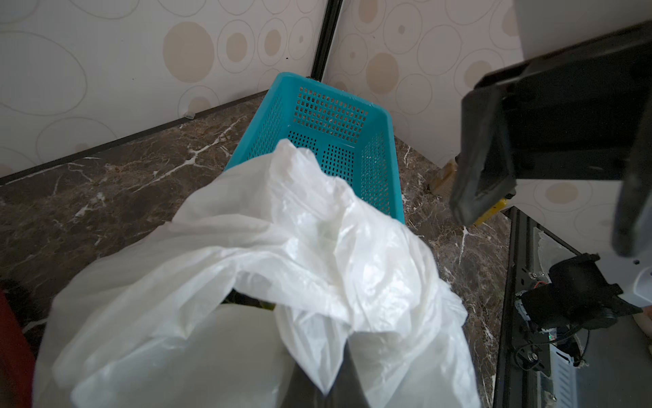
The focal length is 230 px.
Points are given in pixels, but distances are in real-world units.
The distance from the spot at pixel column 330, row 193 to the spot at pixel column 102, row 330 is 8 cm.
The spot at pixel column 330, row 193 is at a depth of 8 cm.
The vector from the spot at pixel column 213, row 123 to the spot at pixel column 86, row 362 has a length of 51 cm.
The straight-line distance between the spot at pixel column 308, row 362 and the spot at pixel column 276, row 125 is 47 cm.
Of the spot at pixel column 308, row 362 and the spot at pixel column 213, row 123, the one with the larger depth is the spot at pixel column 213, row 123.
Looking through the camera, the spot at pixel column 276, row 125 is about 48 cm away.
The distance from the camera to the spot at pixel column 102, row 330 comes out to 7 cm.
